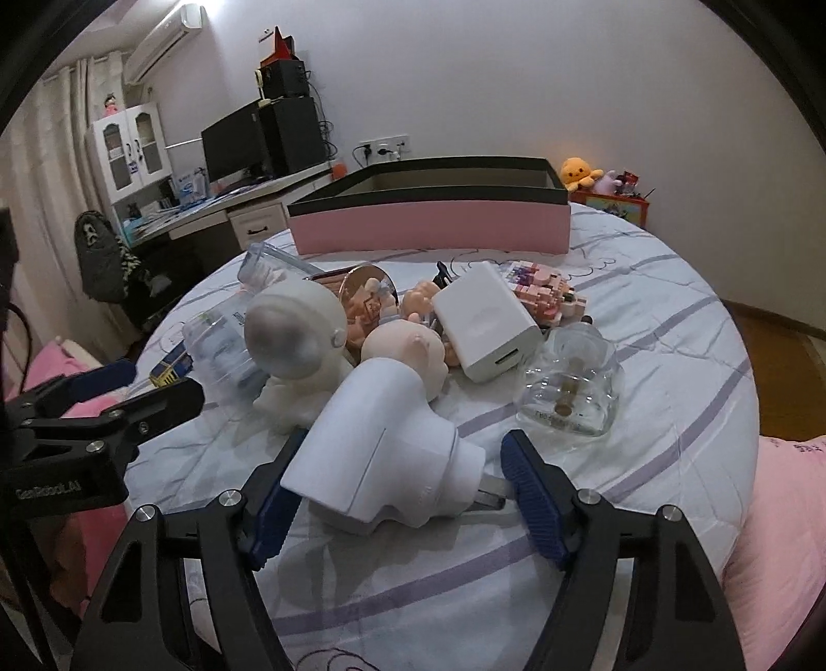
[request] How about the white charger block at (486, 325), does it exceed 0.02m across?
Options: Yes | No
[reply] Yes
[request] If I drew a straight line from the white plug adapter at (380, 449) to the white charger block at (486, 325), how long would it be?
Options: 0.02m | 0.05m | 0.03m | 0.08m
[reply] 0.08m
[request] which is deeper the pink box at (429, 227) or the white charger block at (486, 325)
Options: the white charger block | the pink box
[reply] the pink box
